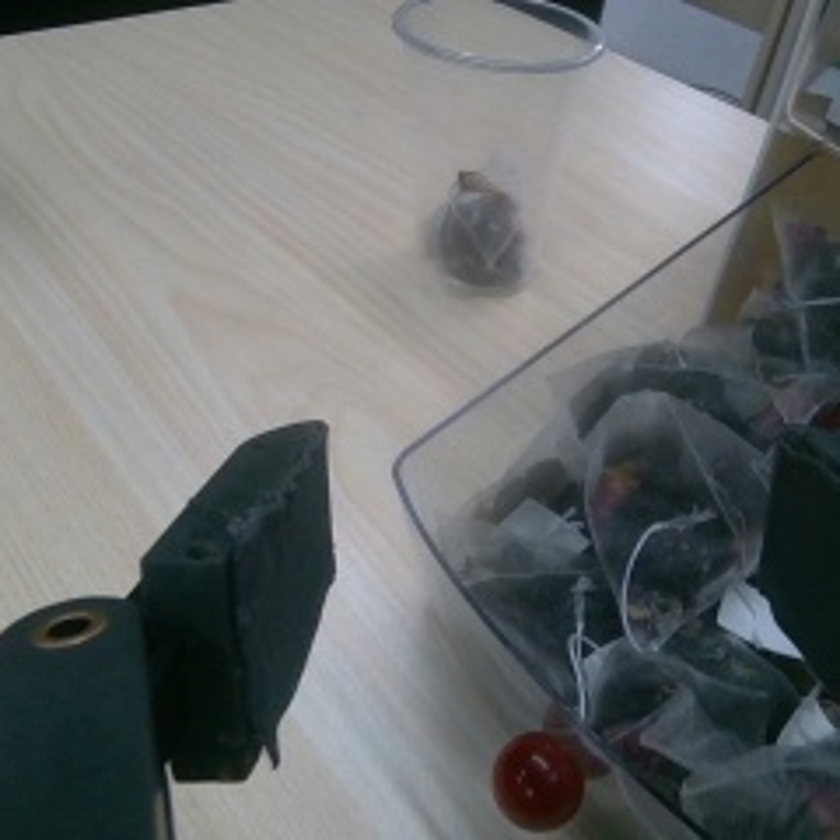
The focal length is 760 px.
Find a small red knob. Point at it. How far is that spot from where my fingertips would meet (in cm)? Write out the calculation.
Where the fingertips would meet: pixel (538, 464), depth: about 11.2 cm
Small red knob: pixel (537, 778), depth: about 14.0 cm
Ahead = object depth - fingertip depth = 14.0 - 11.2 = 2.8 cm
Right of the fingertips: about 0.2 cm
Down from the fingertips: about 6.0 cm
Straight-line distance = sqrt(ahead^2 + right^2 + down^2) = sqrt(2.8^2 + 0.2^2 + 6.0^2) = 6.6 cm
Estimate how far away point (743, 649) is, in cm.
15.2
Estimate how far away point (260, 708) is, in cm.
7.2
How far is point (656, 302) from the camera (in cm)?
19.3
